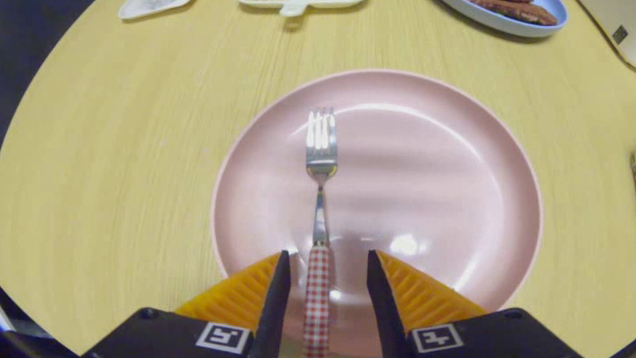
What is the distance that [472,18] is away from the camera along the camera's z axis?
226mm

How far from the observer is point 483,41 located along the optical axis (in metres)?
0.230

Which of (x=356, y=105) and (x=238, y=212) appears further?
(x=356, y=105)

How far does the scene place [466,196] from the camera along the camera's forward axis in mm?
177

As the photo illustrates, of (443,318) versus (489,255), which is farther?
(489,255)

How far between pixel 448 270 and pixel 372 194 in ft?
0.254

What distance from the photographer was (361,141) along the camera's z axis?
0.195 metres

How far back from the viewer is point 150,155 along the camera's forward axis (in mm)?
207

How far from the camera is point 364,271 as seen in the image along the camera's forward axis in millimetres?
168

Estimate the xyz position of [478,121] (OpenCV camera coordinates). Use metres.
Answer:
(0.113, -0.042, 0.176)

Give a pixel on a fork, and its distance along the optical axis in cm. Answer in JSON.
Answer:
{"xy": [320, 197], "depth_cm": 18.2}

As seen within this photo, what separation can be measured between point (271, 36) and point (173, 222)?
0.689 feet

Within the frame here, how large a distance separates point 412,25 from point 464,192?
7.85 inches

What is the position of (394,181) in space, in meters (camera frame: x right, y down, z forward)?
(0.050, 0.003, 0.185)

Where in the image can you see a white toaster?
(633, 16)

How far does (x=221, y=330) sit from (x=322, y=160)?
0.140 m

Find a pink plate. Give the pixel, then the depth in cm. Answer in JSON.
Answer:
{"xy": [449, 179], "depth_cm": 18.2}

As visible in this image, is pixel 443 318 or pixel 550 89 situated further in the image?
pixel 550 89

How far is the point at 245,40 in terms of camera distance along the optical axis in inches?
9.53

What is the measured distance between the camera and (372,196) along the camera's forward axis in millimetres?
183
